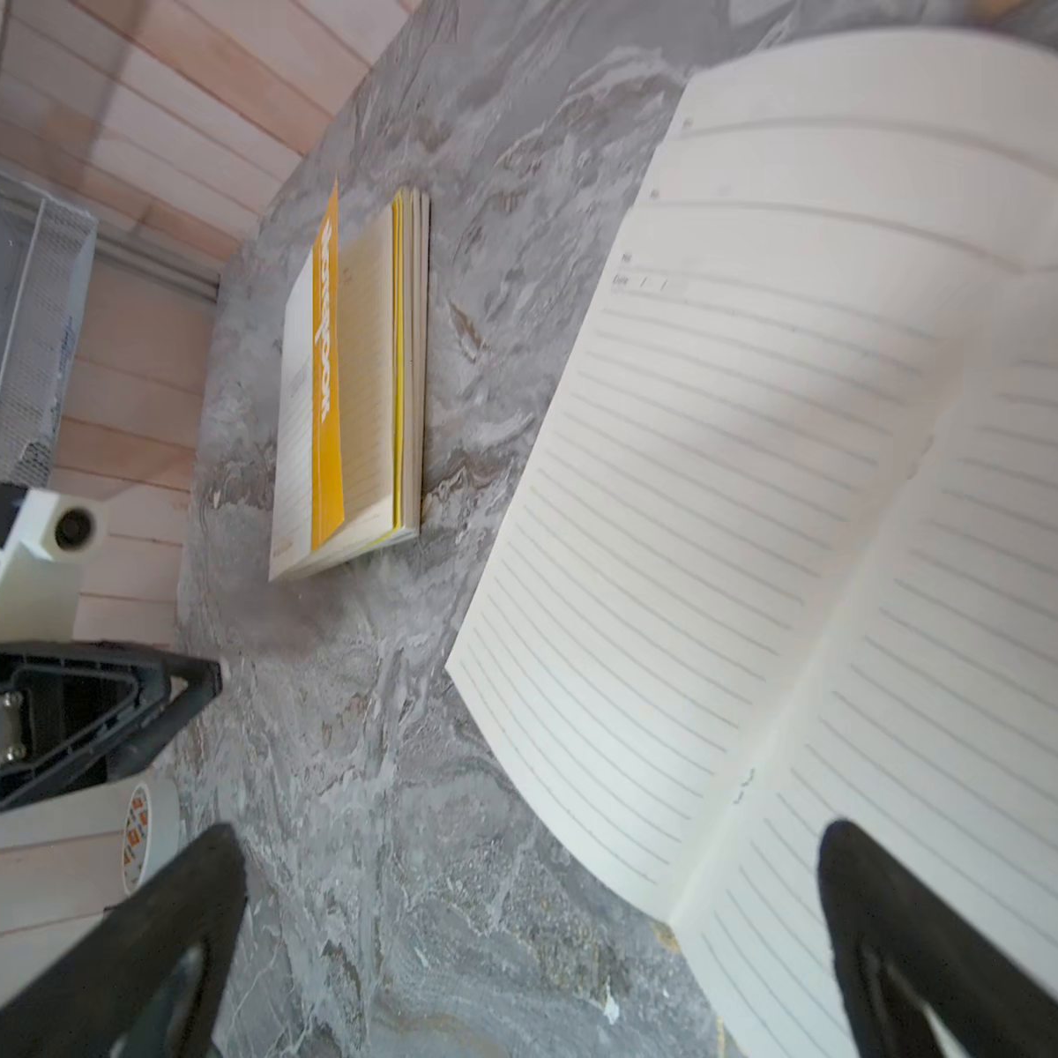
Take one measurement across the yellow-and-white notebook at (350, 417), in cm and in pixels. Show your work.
Actual size ≈ 21.5 cm
Edge pixels: (343, 562), (361, 225)
Size in pixels = √((361 − 343)² + (562 − 225)²) = 337 px
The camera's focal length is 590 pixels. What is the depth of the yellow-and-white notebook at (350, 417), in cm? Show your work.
Depth = focal length × actual size ÷ size in pixels = 590 × 21.5 ÷ 337 = 37.6 cm
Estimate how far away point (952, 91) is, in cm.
17.1
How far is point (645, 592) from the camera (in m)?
0.220
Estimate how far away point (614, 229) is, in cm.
26.5
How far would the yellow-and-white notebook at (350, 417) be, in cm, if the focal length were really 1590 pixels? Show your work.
Depth = focal length × actual size ÷ size in pixels = 1590 × 21.5 ÷ 337 = 101.4 cm
